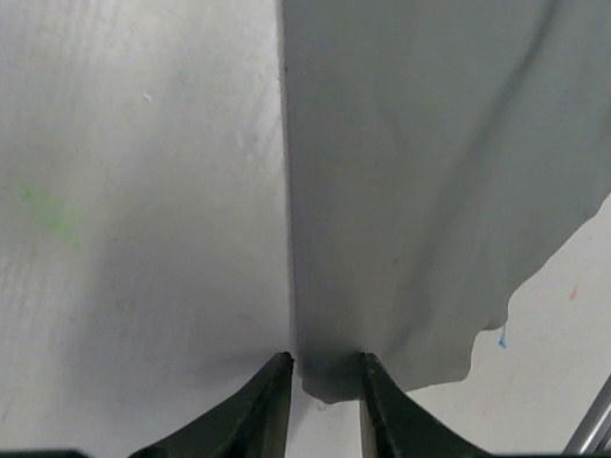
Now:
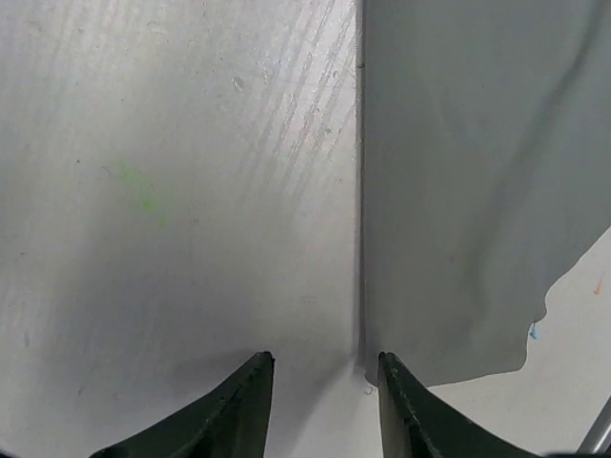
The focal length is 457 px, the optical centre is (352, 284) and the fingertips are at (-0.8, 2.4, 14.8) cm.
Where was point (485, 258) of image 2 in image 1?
[435, 263]
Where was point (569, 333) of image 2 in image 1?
[541, 340]
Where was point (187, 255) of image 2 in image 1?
[109, 273]
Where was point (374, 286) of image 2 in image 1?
[311, 294]
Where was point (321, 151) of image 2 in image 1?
[248, 158]
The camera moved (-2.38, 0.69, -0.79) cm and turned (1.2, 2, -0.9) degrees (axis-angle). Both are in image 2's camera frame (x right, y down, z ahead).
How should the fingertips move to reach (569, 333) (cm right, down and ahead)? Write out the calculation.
In image 1: (541, 340)
Lens distortion: small
Corrected for the turn = (541, 340) rotated by (-1.2, -2, 0.9) degrees = (522, 352)
Disparity in x = 522 - 569 = -47 px
Pixels from centre = 522 - 352 = 170 px
Depth = (focal length * move right - pixels from centre * move ahead) / disparity = (457 * (-2.38) - 170 * (-0.79)) / (-47) = (-1087.66 - (-134.3)) / (-47) = -953.36 / (-47) = 20.3 cm
Right of the camera = (x - centre x) * depth / focal length = (569 - 352) * 20.3 / 457 = 9.6 cm
Down from the camera = (y - centre y) * depth / focal length = (333 - 284) * 20.3 / 457 = 2.2 cm
Offset = (right, down, depth) - fingertips = (9.6, 2.2, 20.3) - (-0.8, 2.4, 14.8) = (10.4, -0.2, 5.5) cm
Between the fingers? no
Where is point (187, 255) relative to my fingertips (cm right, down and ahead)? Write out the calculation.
In image 1: (109, 273)
Lens distortion: small
Corrected for the turn = (109, 273) rotated by (-1.2, -2, 0.9) degrees = (88, 278)
Disparity in x = 88 - 187 = -99 px
Pixels from centre = 88 - 352 = -264 px
Depth = (focal length * move right - pixels from centre * move ahead) / disparity = (457 * (-2.38) - (-264) * (-0.79)) / (-99) = (-1087.66 - 208.56) / (-99) = -1296.22 / (-99) = 13.1 cm
Right of the camera = (x - centre x) * depth / focal length = (187 - 352) * 13.1 / 457 = -4.7 cm
Down from the camera = (y - centre y) * depth / focal length = (255 - 284) * 13.1 / 457 = -0.8 cm
Offset = (right, down, depth) - fingertips = (-4.7, -0.8, 13.1) - (-0.8, 2.4, 14.8) = (-3.9, -3.2, -1.7) cm
Between the fingers? no
